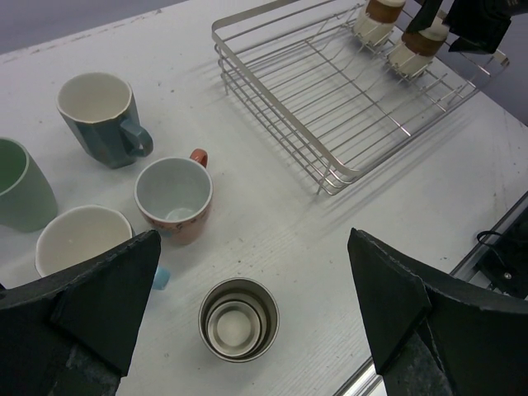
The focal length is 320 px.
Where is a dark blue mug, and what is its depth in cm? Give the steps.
Position in the image: (96, 102)
Endpoints: (84, 73), (122, 166)
Apparent size = sqrt((122 - 84)^2 + (166 - 73)^2) = 100 px
Actual size ≈ 12.0 cm
Distance from the camera = focal length * actual size / apparent size = 320 * 12.0 / 100 = 38.4 cm
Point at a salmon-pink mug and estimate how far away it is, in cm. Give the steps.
Position in the image: (173, 193)
Endpoints: (168, 158), (182, 243)
Apparent size = sqrt((182 - 168)^2 + (243 - 158)^2) = 86 px
Actual size ≈ 10.4 cm
Distance from the camera = focal length * actual size / apparent size = 320 * 10.4 / 86 = 38.7 cm
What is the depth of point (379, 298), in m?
0.11
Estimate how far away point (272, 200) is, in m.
0.47
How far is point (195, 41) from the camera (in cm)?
59.8
